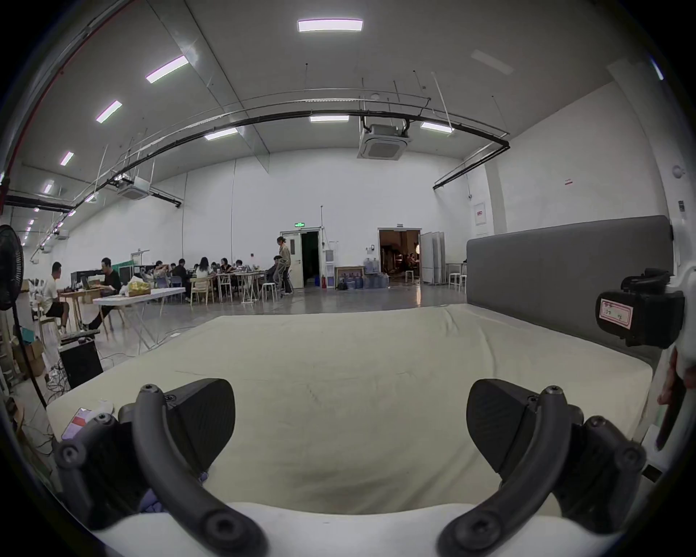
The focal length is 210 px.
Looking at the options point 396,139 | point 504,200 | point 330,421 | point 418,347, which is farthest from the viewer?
point 504,200

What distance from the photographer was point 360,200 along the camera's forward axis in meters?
7.231

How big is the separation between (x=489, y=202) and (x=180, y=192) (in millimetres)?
12682

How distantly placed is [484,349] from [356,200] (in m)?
7.261

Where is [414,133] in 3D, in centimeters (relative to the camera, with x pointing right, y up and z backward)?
(232.9, 508.4, -584.8)

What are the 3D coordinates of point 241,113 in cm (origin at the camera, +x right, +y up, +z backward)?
(-292.4, 454.6, -395.4)

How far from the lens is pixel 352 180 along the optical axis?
7145mm

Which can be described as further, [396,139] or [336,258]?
[336,258]

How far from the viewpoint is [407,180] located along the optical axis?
7315mm

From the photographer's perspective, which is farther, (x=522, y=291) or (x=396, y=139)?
(x=396, y=139)

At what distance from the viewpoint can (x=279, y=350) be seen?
0.823 metres

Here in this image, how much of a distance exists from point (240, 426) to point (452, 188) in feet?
31.108

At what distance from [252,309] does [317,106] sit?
551.0cm

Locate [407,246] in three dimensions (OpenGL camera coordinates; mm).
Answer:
(2421, 1342, -8104)

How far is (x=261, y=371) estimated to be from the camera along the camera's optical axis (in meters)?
0.631

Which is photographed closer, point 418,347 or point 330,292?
point 418,347

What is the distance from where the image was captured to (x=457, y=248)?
25.039ft

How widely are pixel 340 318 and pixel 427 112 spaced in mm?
6046

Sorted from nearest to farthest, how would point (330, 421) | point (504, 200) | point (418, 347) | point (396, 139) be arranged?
1. point (330, 421)
2. point (418, 347)
3. point (396, 139)
4. point (504, 200)

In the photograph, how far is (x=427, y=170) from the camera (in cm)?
733.6

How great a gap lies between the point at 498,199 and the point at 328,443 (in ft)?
29.658

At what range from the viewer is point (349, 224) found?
726.1 centimetres

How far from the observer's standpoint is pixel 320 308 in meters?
4.199
